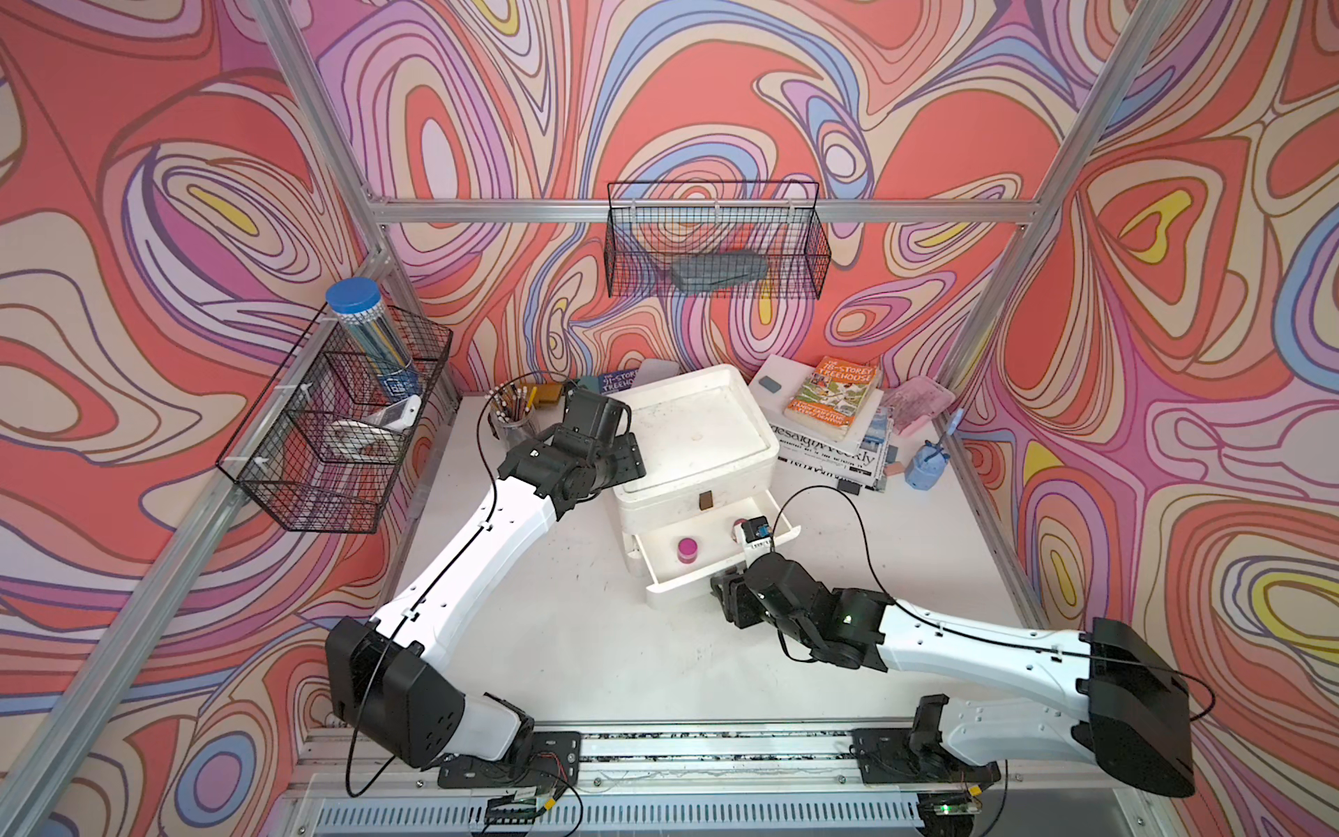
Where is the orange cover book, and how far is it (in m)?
(832, 395), 1.050 m
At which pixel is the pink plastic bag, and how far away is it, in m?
(909, 403), 1.193 m
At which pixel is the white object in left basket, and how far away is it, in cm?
(377, 436), 72.1 cm
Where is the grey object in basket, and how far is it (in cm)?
(727, 266), 101.9 cm
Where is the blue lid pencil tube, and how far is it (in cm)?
(358, 303), 70.0 cm
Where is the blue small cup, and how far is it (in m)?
(925, 462), 1.002 m
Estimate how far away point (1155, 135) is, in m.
0.713
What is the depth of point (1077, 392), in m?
0.849
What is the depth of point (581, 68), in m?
0.775
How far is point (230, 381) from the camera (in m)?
0.648
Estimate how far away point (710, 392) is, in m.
0.896
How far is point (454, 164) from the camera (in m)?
0.866
